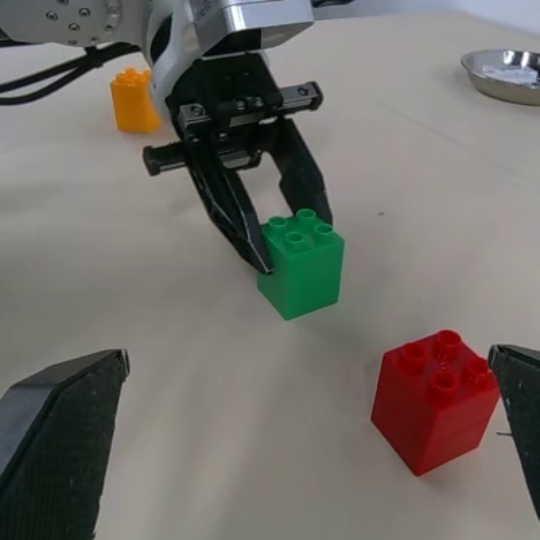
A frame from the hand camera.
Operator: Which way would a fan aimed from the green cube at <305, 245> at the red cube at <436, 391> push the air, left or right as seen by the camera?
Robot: right
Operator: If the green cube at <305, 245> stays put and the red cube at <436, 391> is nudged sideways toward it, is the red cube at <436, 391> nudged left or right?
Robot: left
